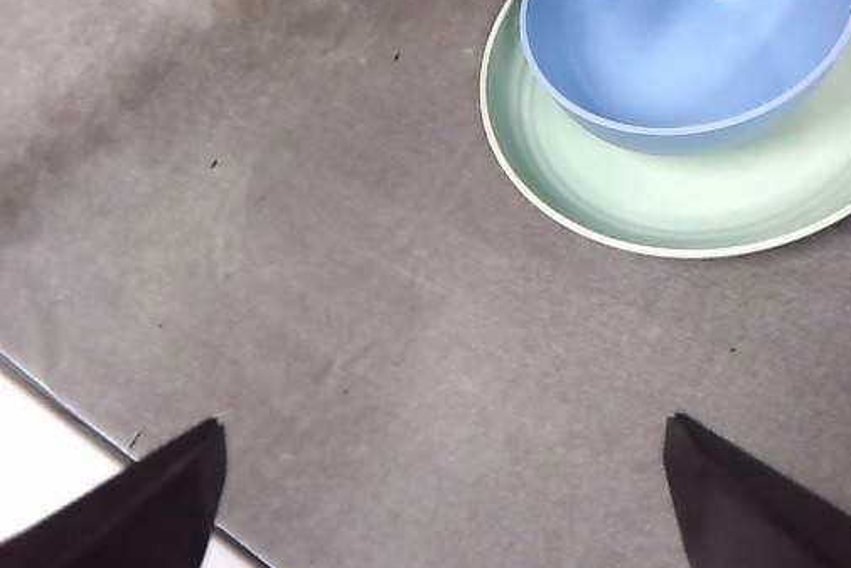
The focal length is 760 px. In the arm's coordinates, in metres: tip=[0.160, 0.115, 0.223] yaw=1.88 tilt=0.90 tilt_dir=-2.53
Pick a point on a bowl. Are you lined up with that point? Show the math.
Bowl: at (700, 2)
Going straight down, the gripper lands at: (625, 565)
Offset right in the picture ≈ 0.063 m
Offset up in the picture ≈ 0.260 m
Picture right, in the arm's axes = (cos(yaw), sin(yaw)) = (cos(1.88), sin(1.88)) = (-0.304, 0.953)
Picture up, in the arm's axes = (-sin(yaw), cos(yaw)) = (-0.953, -0.304)
Move = offset right · picture right + offset up · picture up = 0.063 · (-0.304, 0.953) + 0.260 · (-0.953, -0.304) = (-0.267, -0.019) m
New position = tip + move = (0.160, 0.115) + (-0.267, -0.019) = (-0.107, 0.096) m
Distance to move = √((-0.267)² + (-0.019)²) = 0.268 m
Lined up (within 0.02 m)? 0.268 ≥ 0.02, so no
